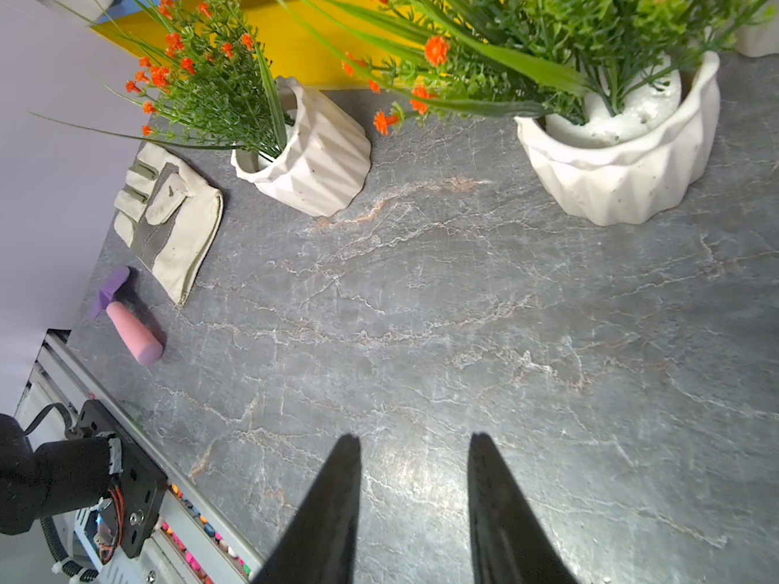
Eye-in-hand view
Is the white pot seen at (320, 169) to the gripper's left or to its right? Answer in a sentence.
With respect to the fingers, the white pot seen at (320, 169) is located on the left.
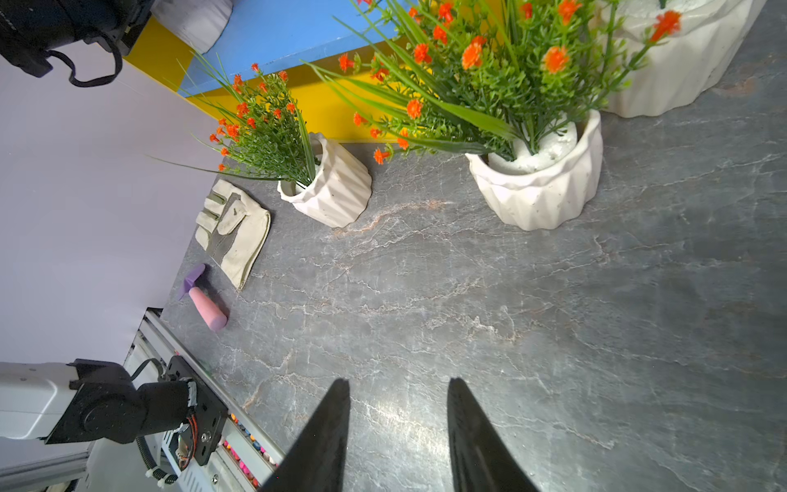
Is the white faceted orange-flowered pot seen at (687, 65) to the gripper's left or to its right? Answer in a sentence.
With respect to the fingers, the white faceted orange-flowered pot seen at (687, 65) is located on the right.
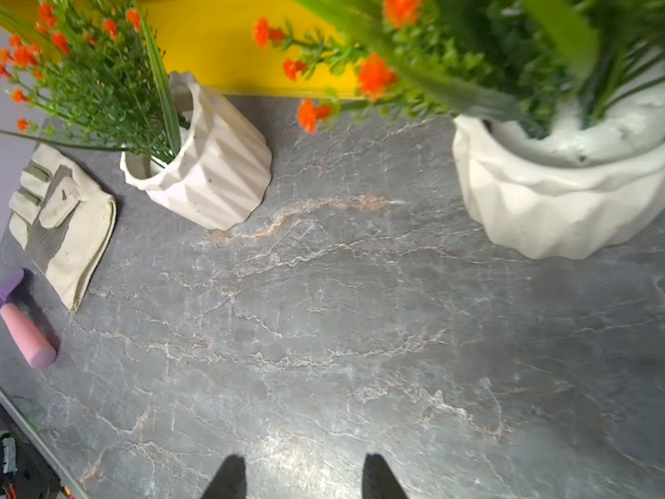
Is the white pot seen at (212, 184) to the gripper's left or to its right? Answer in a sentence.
With respect to the fingers, the white pot seen at (212, 184) is located on the left.
